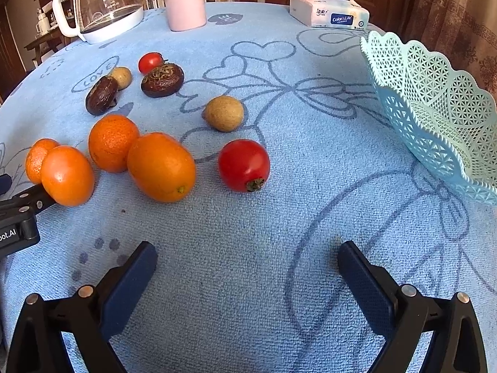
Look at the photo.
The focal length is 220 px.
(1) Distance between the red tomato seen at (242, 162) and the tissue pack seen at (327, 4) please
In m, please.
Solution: About 0.346 m apart.
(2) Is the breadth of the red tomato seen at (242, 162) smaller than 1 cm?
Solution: No
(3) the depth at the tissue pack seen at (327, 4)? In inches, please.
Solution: Depth: 10.4 in.
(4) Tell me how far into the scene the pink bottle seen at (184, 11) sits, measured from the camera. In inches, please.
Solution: 10.4 in.
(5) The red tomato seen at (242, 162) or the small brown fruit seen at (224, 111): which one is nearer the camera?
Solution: Closer: the red tomato
